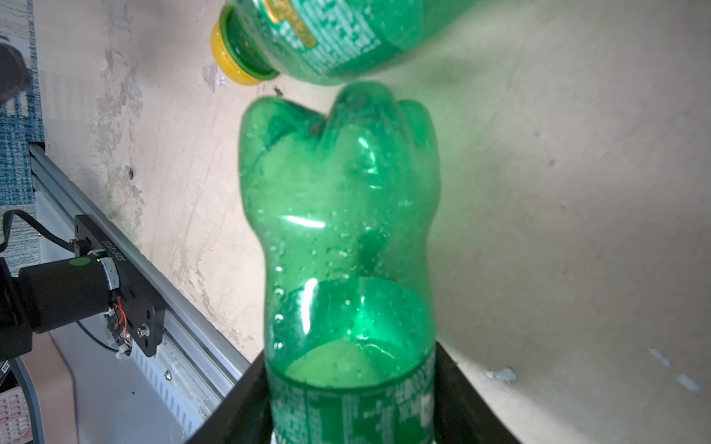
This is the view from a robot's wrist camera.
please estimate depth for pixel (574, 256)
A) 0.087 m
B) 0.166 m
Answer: A)
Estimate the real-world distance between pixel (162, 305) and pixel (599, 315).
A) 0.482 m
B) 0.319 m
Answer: B)
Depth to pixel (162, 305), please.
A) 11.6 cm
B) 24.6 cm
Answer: B)
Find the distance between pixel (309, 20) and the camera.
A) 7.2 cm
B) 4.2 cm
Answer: A)
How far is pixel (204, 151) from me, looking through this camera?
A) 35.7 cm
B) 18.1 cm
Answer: B)
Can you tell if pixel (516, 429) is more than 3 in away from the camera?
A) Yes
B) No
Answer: A)
